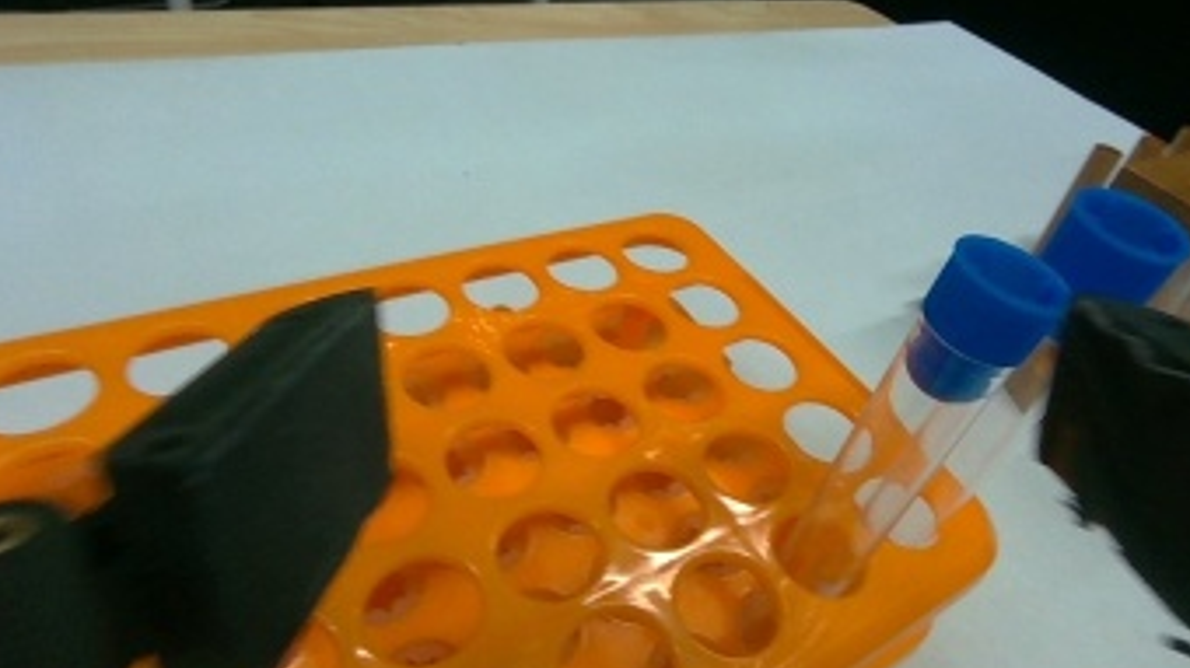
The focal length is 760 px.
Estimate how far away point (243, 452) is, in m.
0.063
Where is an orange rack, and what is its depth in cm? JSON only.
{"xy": [624, 407], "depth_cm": 16.1}
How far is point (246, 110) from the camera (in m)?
0.302
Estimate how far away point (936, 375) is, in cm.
10.6
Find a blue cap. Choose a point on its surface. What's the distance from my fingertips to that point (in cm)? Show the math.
Where the fingertips would meet: pixel (709, 352), depth ≈ 11.4 cm
Blue cap: pixel (995, 299), depth ≈ 9.5 cm
Ahead = object depth - fingertip depth = 9.5 - 11.4 = -1.9 cm
Right of the fingertips ≈ 3.5 cm
Down from the fingertips ≈ -0.8 cm
Distance = sqrt(ahead^2 + right^2 + down^2) = sqrt((-1.9)^2 + 3.5^2 + (-0.8)^2) = 4.1 cm
